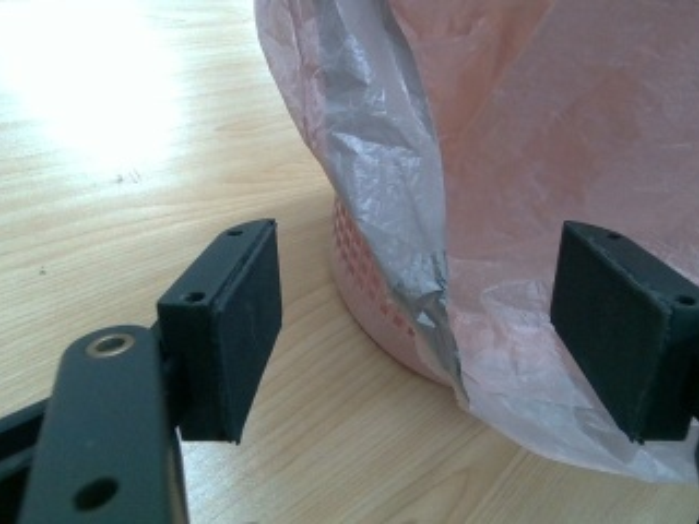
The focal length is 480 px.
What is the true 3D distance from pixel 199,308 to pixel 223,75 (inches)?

15.4

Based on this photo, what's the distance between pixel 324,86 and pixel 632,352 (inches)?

3.2

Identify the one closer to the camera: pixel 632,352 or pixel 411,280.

pixel 632,352

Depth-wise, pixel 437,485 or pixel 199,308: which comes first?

pixel 199,308

